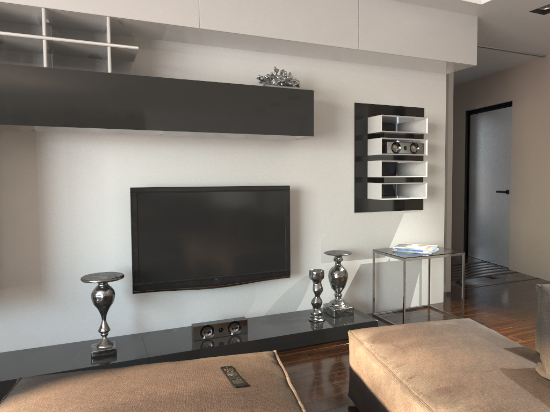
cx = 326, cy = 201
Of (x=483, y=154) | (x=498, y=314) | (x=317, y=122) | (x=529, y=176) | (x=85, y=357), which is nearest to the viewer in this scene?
(x=85, y=357)

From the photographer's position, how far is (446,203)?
4726 mm

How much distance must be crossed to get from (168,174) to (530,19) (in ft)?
10.5

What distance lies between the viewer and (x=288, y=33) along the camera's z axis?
3188mm

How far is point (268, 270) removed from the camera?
137 inches

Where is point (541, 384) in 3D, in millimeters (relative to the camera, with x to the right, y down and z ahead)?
(777, 666, 1711)

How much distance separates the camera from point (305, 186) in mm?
3717

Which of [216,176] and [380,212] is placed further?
[380,212]

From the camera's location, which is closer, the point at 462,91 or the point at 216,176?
the point at 216,176

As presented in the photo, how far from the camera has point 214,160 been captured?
3.39m

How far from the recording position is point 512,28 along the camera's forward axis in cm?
424

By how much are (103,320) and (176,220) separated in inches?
29.7

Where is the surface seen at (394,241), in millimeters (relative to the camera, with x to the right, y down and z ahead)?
(588, 348, 4120)

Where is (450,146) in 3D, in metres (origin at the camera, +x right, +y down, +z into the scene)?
(1.24, -0.55, 4.71)

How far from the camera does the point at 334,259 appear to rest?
3650 millimetres

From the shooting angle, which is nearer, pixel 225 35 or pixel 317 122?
pixel 225 35

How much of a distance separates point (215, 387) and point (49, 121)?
182 cm

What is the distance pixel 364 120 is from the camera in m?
3.91

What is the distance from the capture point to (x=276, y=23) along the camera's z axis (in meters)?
3.15

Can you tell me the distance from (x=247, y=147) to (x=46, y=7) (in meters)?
1.48

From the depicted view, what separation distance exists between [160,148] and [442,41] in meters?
2.31

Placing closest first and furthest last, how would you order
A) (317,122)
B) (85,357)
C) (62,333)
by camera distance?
(85,357) → (62,333) → (317,122)

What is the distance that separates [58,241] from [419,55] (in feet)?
9.40
